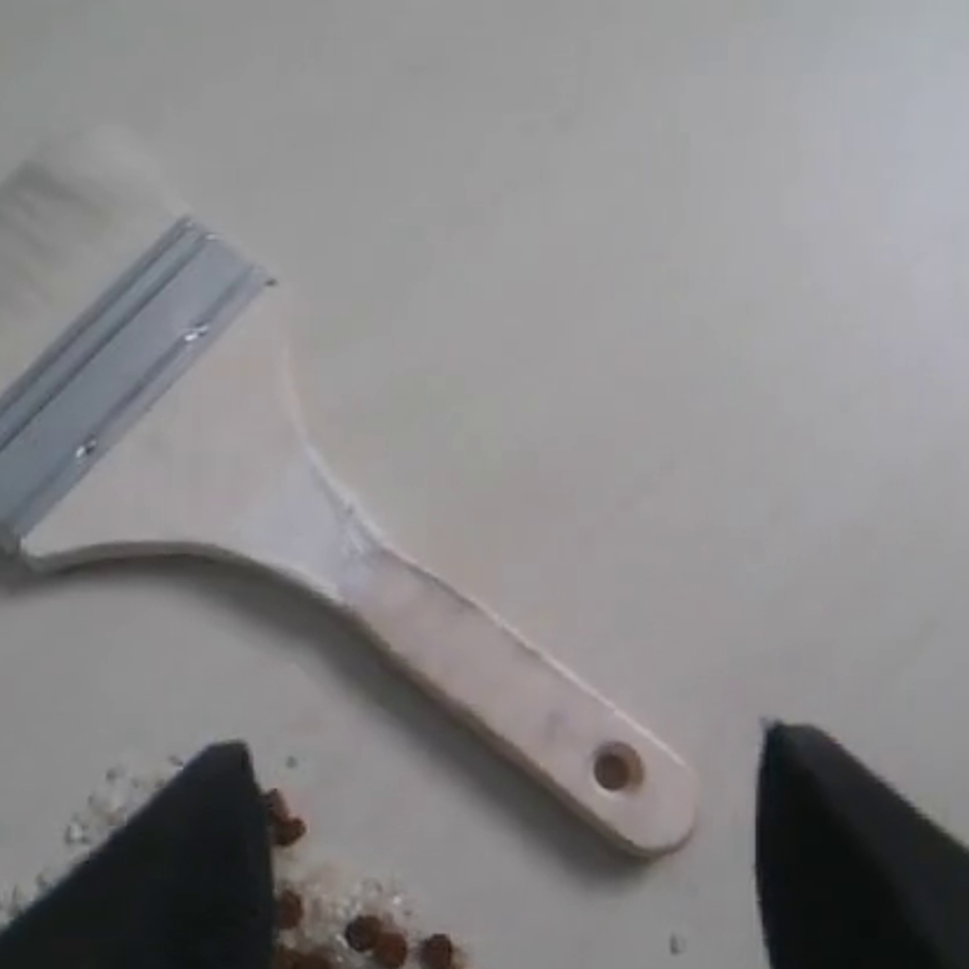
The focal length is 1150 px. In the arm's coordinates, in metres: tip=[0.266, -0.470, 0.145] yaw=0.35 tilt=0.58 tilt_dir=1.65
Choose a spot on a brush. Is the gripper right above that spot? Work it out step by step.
Brush: pixel (200, 449)
Going straight down, the gripper lands at: (385, 773)
Gap right in the picture ~ -0.048 m
Gap up in the picture ~ 0.079 m
Picture right, in the arm's axes = (cos(yaw), sin(yaw)) = (cos(0.35), sin(0.35)) = (0.939, 0.343)
Picture up, in the arm's axes = (-sin(yaw), cos(yaw)) = (-0.343, 0.939)
Move = gap right * picture right + gap up * picture up = -0.048 * (0.939, 0.343) + 0.079 * (-0.343, 0.939) = (-0.072, 0.058) m
Target = tip + move = (0.266, -0.470) + (-0.072, 0.058) = (0.194, -0.412) m
Distance to move = sqrt((-0.072)**2 + 0.058**2) = 0.092 m
Lined up (within 0.02 m)? 0.092 >= 0.02, so no
